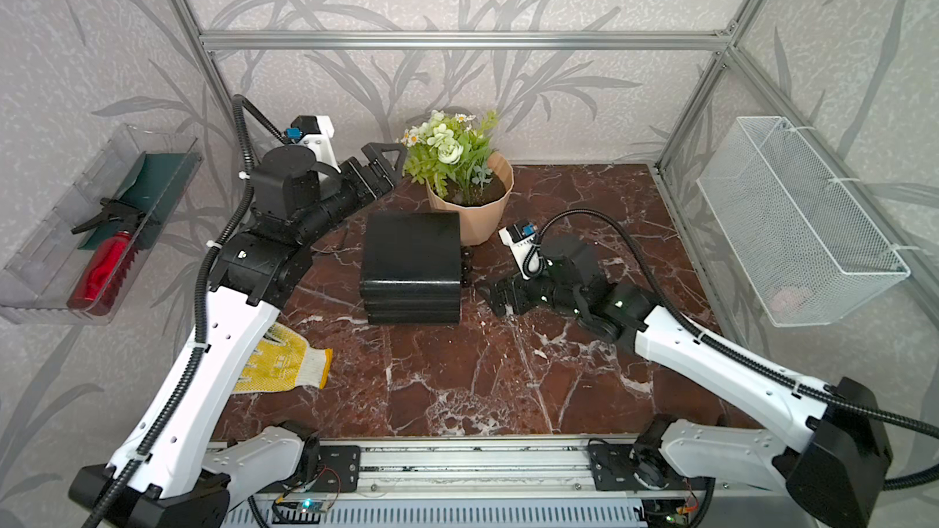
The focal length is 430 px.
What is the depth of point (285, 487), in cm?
71.9
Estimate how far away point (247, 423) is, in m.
0.804
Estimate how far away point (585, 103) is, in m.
1.124
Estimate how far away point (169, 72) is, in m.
0.892
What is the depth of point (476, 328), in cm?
92.3
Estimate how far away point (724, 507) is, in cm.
71.3
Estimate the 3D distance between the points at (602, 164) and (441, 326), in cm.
68.3
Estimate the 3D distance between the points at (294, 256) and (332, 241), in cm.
60.7
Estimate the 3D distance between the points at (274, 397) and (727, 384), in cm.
75.9
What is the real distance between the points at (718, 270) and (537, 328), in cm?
50.0
